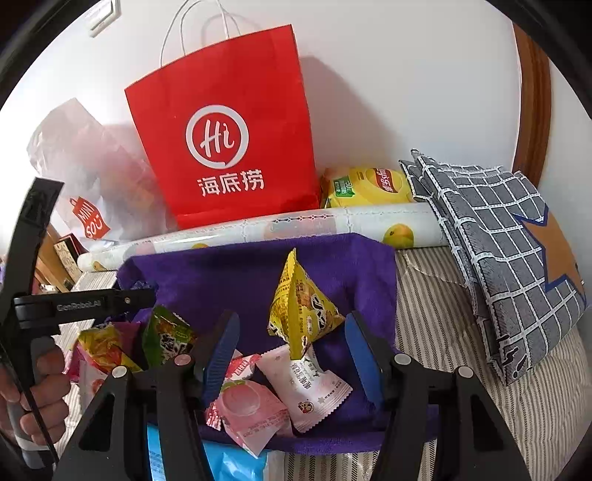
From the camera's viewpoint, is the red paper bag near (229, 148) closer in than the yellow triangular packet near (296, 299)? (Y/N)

N

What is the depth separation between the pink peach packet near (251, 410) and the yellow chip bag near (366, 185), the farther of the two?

Roughly 202 mm

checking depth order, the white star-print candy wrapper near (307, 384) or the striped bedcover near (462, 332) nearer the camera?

The white star-print candy wrapper

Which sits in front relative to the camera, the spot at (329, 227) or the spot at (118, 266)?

The spot at (329, 227)

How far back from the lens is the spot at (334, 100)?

Roughly 288 mm

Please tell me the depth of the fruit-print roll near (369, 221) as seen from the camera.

Roughly 254 mm

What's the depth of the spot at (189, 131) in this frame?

Roughly 232 mm

